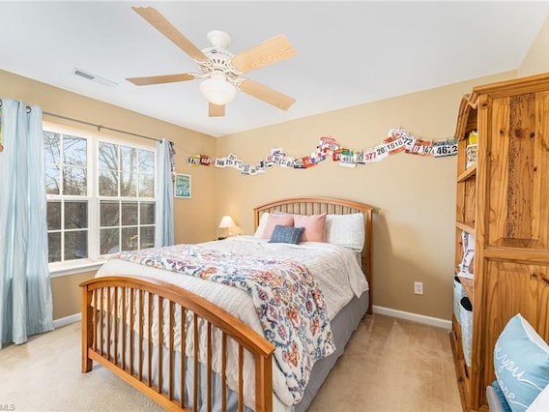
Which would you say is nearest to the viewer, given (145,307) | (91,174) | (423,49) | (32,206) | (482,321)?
(482,321)

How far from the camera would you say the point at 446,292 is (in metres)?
2.58

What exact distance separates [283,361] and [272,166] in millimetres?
2914

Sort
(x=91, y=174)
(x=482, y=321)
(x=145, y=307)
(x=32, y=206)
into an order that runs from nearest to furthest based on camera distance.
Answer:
(x=482, y=321)
(x=145, y=307)
(x=32, y=206)
(x=91, y=174)

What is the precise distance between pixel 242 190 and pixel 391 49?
279cm

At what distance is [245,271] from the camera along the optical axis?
1580 mm

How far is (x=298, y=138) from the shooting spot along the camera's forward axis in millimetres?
3574

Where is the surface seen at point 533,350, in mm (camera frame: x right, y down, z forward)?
(855, 478, 838)

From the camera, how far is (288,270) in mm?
1664

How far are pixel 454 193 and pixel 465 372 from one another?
61.4 inches

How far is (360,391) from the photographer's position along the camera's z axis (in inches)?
67.6

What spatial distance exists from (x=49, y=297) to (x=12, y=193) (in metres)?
1.02

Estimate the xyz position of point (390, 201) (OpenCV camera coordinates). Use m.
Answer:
(1.30, -0.05, 2.88)

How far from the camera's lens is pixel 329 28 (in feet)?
5.78

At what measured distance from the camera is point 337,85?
2597 millimetres

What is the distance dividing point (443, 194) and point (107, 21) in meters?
3.11

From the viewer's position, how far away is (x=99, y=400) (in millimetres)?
1664

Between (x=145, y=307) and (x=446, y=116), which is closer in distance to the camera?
(x=145, y=307)

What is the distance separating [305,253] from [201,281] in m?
1.06

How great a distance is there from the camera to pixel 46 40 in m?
1.96

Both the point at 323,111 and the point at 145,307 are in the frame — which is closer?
the point at 145,307

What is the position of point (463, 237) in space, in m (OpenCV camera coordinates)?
(1.54, 0.26, 2.08)
